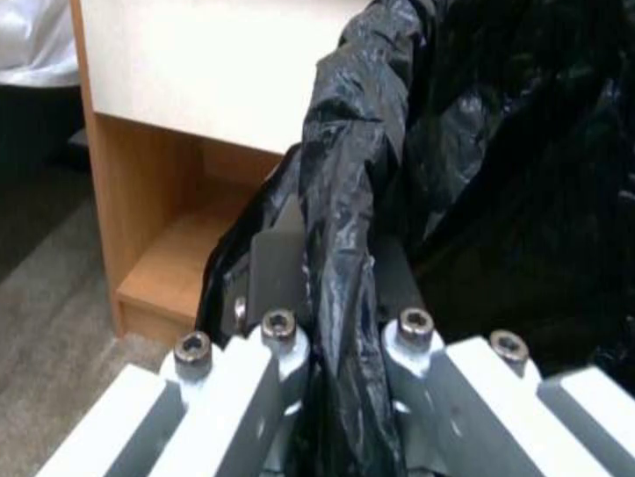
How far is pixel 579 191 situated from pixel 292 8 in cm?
27.9

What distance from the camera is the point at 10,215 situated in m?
0.792

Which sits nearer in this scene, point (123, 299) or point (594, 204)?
point (594, 204)

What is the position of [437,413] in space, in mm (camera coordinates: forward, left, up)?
(88, -24, -26)

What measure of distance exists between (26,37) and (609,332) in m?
0.572

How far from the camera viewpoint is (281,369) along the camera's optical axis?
0.089 m

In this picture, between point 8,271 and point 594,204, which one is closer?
point 594,204

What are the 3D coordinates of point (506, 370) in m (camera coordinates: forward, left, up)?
(0.081, -0.034, -0.018)

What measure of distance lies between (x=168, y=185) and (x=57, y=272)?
23.0 centimetres

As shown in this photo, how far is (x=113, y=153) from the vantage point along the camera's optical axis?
0.535 metres

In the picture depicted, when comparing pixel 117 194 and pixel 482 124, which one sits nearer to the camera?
pixel 482 124

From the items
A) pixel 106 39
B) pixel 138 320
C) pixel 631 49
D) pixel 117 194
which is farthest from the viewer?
pixel 138 320

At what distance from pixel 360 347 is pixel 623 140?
15.4 cm

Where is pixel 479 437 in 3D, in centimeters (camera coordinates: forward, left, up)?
(7.7, -2.8, -2.6)

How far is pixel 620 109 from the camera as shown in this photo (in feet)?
0.584

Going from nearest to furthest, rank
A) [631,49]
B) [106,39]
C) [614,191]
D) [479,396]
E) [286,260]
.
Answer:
1. [479,396]
2. [286,260]
3. [631,49]
4. [614,191]
5. [106,39]

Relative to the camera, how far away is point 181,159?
733 millimetres

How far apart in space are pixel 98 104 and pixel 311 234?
1.532 ft

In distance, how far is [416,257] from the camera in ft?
0.630

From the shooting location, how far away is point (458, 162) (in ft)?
0.591

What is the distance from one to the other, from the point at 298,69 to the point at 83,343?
1.507 ft

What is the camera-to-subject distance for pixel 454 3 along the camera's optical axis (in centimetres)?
14.8

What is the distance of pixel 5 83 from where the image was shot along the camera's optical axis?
0.452m
